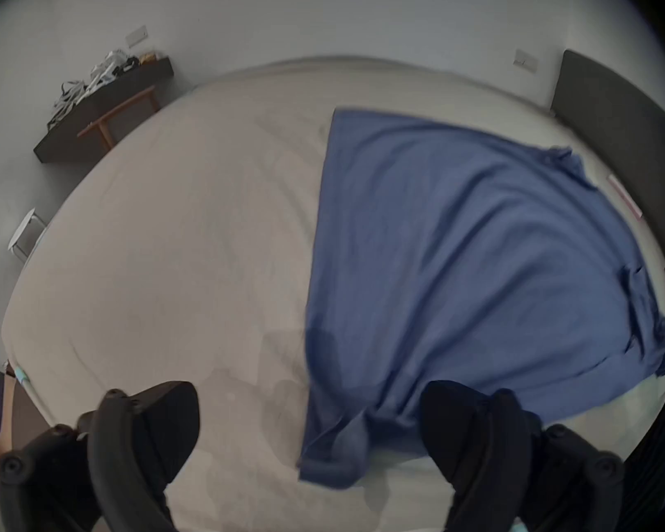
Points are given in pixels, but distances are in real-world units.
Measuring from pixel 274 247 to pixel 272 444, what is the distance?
15.6 cm

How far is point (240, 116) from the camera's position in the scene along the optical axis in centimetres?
41.0

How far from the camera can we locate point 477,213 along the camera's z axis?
0.229 metres

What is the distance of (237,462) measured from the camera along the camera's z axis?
0.348ft

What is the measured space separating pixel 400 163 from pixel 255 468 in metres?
0.340

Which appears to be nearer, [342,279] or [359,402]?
[359,402]

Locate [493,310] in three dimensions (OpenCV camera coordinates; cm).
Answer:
(13.4, 3.5, 16.3)

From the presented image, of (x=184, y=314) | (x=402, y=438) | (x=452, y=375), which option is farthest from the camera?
(x=184, y=314)

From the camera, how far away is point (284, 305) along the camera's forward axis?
0.558 ft

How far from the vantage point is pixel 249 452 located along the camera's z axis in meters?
0.111

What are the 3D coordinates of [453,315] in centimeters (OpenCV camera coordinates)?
(9.2, 3.6, 15.9)

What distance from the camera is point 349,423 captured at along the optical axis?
11.5cm

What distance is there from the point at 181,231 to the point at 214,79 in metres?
1.247

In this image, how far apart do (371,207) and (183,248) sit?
19.5 cm

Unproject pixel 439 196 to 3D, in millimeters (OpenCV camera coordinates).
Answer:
(122, -78, 242)

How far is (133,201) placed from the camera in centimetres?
26.3

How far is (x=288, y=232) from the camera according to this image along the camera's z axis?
0.211 metres

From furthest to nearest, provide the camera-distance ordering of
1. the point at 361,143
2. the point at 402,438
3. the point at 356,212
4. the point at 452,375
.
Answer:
the point at 361,143 > the point at 356,212 > the point at 452,375 > the point at 402,438

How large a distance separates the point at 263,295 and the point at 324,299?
1.89 inches

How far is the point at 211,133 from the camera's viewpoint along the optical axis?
37.1 centimetres

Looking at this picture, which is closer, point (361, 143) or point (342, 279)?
point (342, 279)

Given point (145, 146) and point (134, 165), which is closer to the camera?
point (134, 165)

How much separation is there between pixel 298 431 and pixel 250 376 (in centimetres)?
4.9
